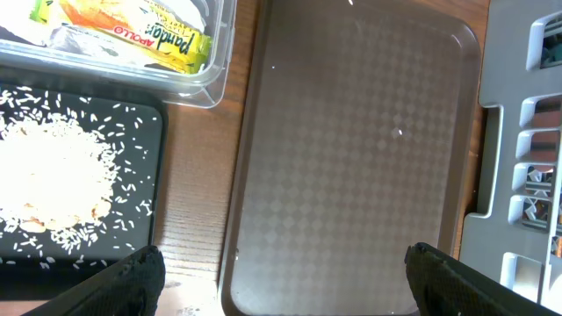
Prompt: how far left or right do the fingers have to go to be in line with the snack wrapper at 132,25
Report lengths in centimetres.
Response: 13.6cm left.

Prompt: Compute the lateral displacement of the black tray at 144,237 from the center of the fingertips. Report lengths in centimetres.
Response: 14.1cm left.

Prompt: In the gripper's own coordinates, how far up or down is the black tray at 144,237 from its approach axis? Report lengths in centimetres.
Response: 12.6cm down.

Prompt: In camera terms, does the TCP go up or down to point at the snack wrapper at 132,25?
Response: Up.

